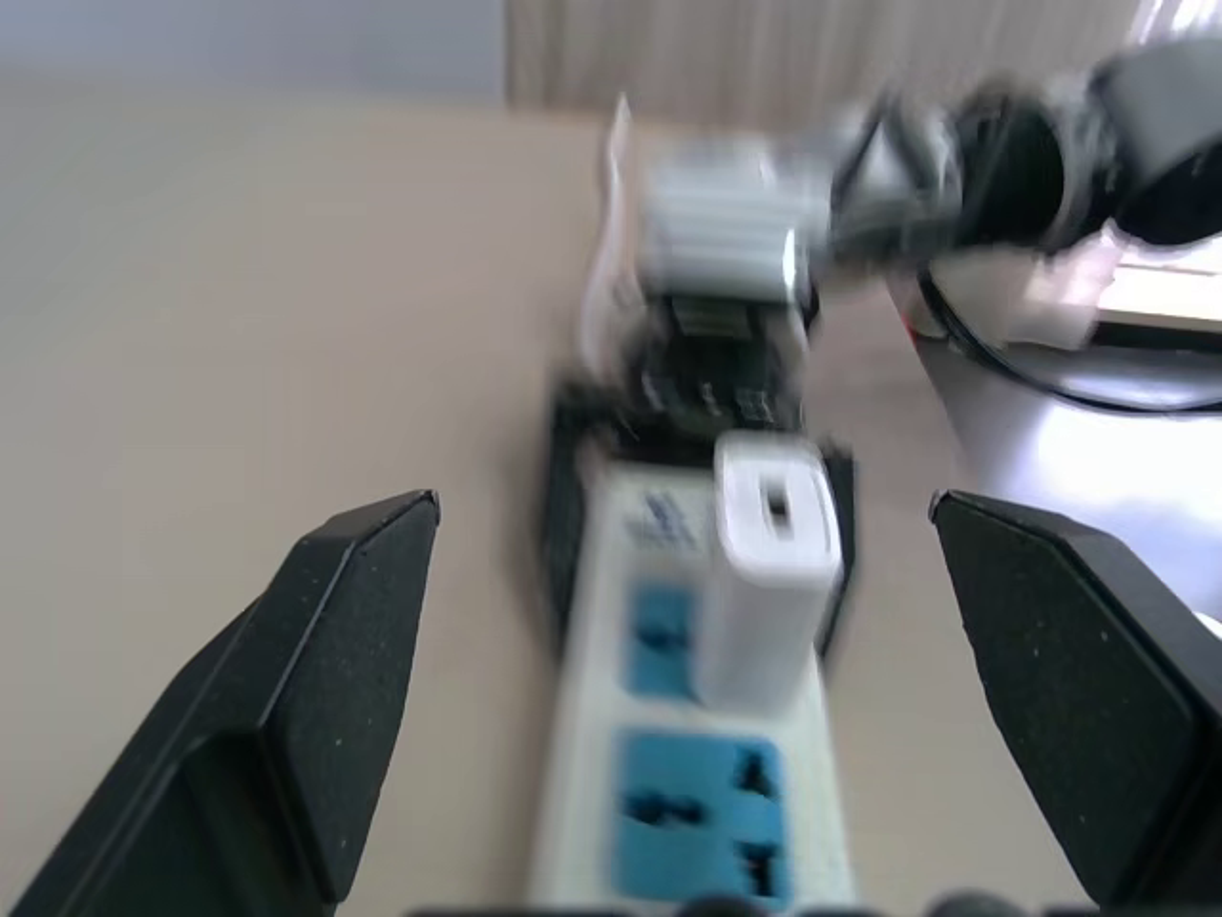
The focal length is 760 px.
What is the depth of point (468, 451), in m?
0.293
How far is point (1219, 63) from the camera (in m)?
0.276
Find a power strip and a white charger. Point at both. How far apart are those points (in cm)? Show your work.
Power strip: at (676, 801), depth ≈ 14.9 cm
White charger: at (778, 568), depth ≈ 14.2 cm
Difference in the image plane ≈ 5.1 cm
Depth difference = 14.9 − 14.2 = 0.7 cm
Distance = √(difference in the image plane² + depth difference²) = √(5.1² + 0.7²) = 5.1 cm
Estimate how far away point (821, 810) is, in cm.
15.0
